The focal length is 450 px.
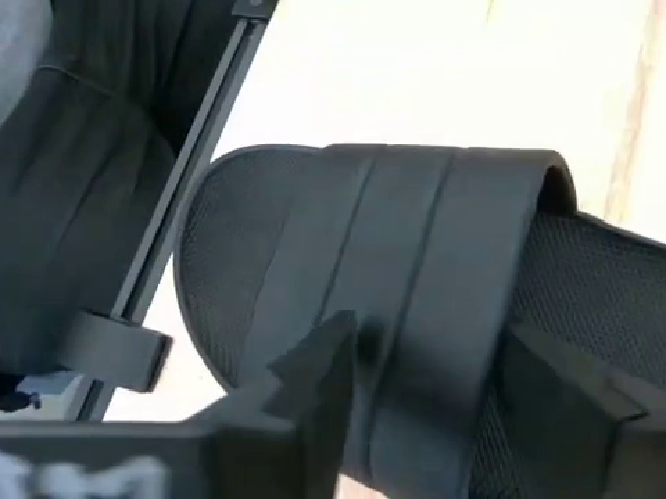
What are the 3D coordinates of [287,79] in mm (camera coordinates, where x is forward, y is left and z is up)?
(225, 22, 84)

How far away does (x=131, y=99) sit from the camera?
53.8cm

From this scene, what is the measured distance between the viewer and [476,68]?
7.54 inches

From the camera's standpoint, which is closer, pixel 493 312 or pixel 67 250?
pixel 493 312

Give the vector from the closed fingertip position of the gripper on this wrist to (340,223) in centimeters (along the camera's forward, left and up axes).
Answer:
(1.3, 1.9, 2.6)

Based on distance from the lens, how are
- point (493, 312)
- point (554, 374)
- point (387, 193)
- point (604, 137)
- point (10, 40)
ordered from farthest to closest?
point (10, 40)
point (604, 137)
point (387, 193)
point (493, 312)
point (554, 374)

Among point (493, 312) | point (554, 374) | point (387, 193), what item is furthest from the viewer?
point (387, 193)

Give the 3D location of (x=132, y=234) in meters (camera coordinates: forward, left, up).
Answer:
(0.487, 0.207, 0.015)

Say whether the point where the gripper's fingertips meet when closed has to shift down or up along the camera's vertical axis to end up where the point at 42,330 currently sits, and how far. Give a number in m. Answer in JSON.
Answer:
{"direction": "down", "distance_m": 0.065}

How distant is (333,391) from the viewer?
78 millimetres

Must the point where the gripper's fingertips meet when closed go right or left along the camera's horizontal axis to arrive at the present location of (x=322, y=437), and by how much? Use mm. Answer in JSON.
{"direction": "left", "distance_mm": 23}

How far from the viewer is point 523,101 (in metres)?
0.180

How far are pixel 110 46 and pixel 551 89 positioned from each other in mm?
530

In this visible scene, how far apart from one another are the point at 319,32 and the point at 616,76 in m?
0.139

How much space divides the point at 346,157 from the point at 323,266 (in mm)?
33

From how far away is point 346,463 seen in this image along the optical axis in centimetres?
11.1

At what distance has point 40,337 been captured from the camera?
19.45 inches

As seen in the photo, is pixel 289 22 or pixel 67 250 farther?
pixel 67 250

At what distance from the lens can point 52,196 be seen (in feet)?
1.599

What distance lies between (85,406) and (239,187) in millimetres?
122

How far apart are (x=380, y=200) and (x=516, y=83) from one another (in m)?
0.111

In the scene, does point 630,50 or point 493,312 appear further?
point 630,50

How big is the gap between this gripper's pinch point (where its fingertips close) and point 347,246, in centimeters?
2.8

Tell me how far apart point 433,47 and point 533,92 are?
5.1 cm

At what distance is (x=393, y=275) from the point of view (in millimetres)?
107

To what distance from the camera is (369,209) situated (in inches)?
4.56

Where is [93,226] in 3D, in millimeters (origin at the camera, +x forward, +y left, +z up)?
(484, 244, 23)
